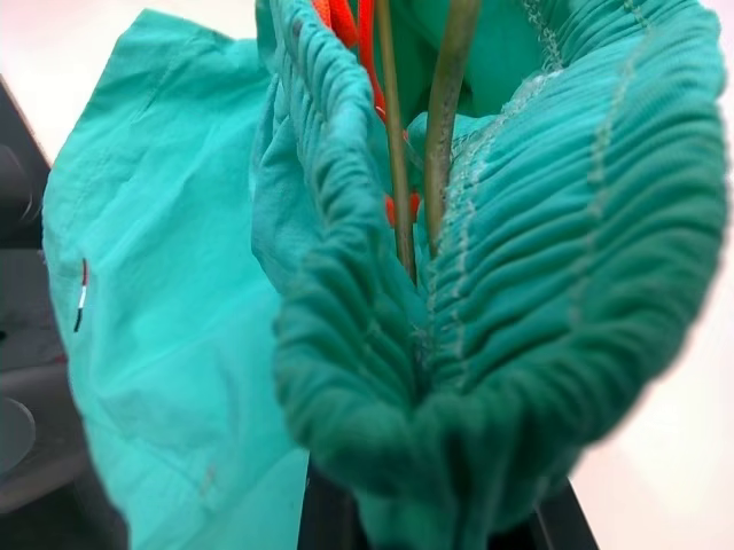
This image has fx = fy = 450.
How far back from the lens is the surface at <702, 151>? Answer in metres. about 0.063 metres
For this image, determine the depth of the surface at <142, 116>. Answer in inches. about 8.7 inches
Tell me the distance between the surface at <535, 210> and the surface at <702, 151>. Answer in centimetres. about 2.4 centimetres
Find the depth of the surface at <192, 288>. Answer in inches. about 7.6 inches
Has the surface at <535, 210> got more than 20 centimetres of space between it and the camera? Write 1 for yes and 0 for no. 0
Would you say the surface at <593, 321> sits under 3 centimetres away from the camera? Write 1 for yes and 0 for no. 0
